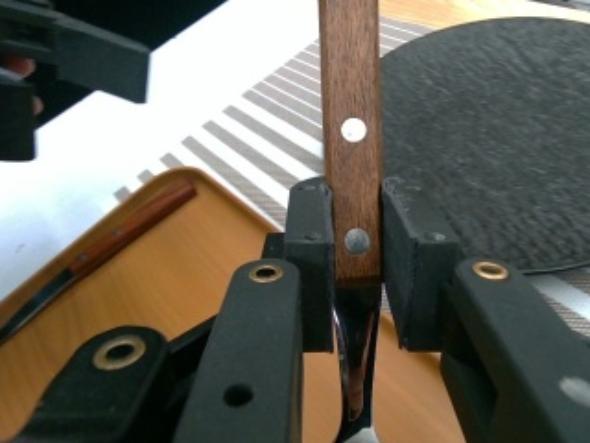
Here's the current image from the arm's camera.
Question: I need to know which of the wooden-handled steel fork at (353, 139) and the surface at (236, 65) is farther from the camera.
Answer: the surface at (236, 65)

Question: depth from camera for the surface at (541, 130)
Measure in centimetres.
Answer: 23.1cm

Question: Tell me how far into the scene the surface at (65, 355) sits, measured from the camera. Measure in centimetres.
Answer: 25.0cm

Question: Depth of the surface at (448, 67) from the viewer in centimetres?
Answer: 28.0cm

